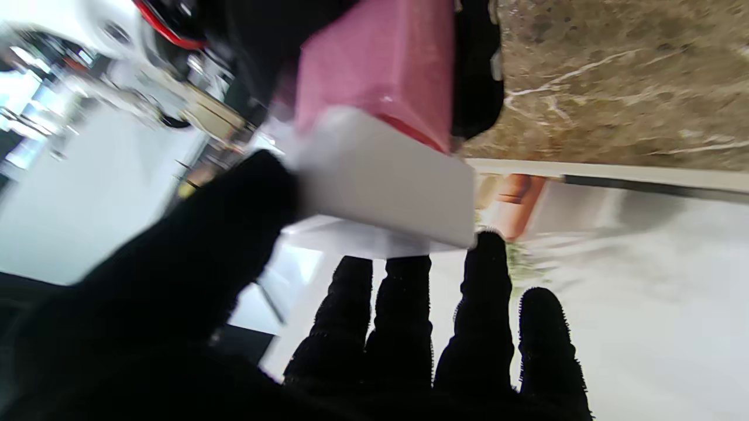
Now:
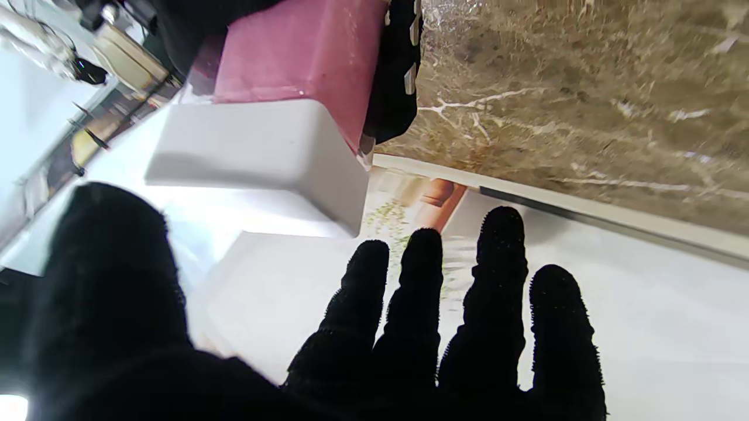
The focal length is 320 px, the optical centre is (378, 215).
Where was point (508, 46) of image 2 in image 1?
[584, 13]
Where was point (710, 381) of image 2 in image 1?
out of view
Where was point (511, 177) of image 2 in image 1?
[601, 159]
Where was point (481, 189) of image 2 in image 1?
[566, 178]
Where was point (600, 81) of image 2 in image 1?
[711, 26]
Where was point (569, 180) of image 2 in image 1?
[679, 151]
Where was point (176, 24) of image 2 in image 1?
[254, 62]
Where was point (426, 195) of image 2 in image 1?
[502, 193]
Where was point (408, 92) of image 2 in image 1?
[496, 78]
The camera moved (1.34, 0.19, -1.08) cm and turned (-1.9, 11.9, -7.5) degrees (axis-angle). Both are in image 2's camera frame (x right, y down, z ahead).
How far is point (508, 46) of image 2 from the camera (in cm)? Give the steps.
In image 1: (584, 13)
Lens distortion: small
With the camera's turn undone = (584, 13) rotated by (1.9, -11.9, 7.5) degrees = (525, 43)
Disparity in x = 525 - 508 = 17 px
Pixels from centre = 525 - 378 = 147 px
Depth = (focal length * move right - pixels from centre * move ahead) / disparity = (320 * 1.34 - 147 * (-1.08)) / 17 = (428.8 - (-158.76)) / 17 = 587.56 / 17 = 34.6 cm
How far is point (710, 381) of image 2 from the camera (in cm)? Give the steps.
In image 1: out of view, so can't triangulate
Estimated depth ~ 39.3 cm
